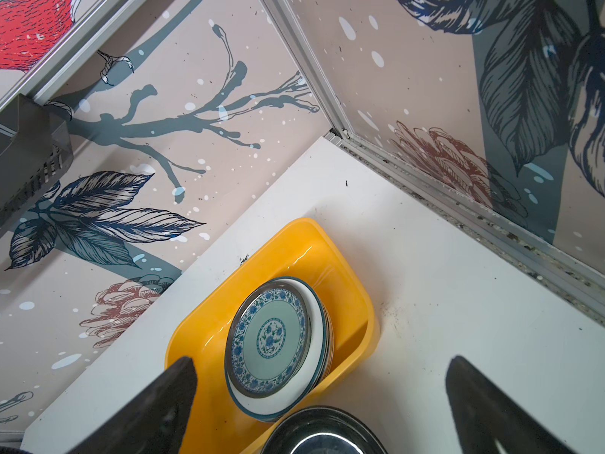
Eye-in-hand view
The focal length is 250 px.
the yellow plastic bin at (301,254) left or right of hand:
left
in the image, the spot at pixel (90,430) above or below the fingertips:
below
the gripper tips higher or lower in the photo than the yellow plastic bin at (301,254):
lower
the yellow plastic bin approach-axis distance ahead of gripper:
350 millimeters
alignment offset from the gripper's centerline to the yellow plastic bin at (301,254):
left: 41 millimeters, then down: 178 millimeters
